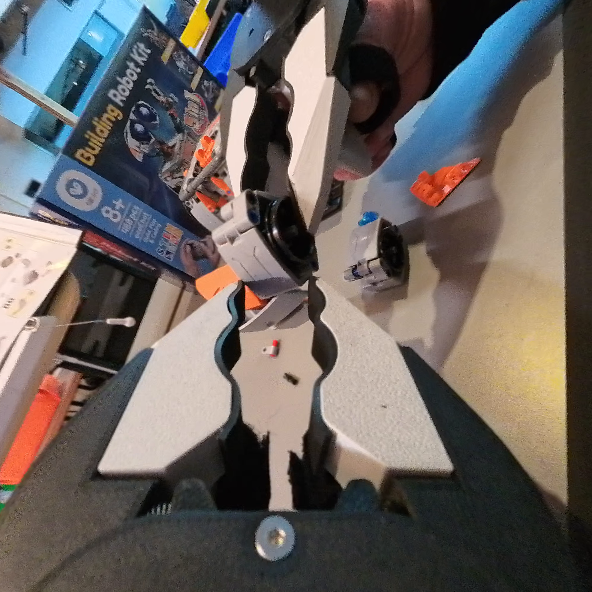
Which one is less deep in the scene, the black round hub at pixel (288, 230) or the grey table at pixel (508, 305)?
black round hub
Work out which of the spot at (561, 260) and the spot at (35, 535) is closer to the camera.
spot at (35, 535)
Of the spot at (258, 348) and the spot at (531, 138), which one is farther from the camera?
spot at (258, 348)
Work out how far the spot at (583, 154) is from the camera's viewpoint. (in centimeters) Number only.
17.1
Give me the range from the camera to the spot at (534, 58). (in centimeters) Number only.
23.6
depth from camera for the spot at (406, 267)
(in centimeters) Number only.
23.6
